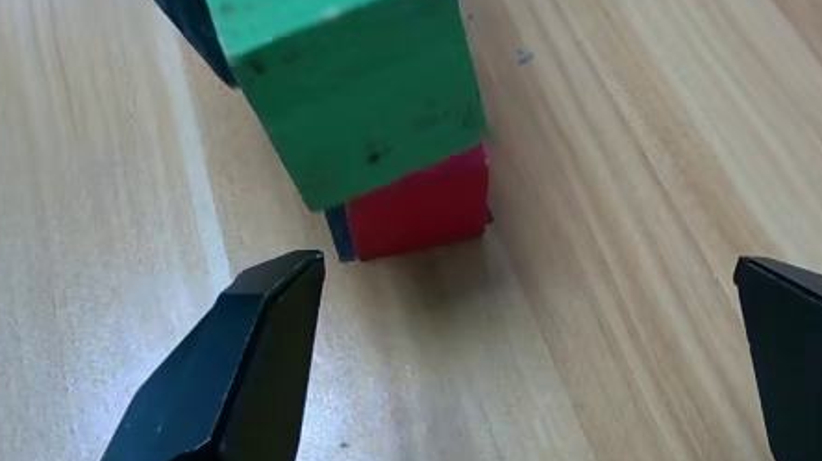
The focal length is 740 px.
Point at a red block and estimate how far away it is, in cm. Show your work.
Location: (419, 202)
Opposite edges: (352, 245), (488, 185)
Span in pixels = sqrt((488 - 352)^2 + (245 - 185)^2) = 149 px
Physical span ≈ 4.3 cm
Depth = focal length * physical span / span in pixels = 740 * 4.3 / 149 = 21.4 cm
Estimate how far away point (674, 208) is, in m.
0.231
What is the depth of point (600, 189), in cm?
23.3
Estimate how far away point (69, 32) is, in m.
0.258
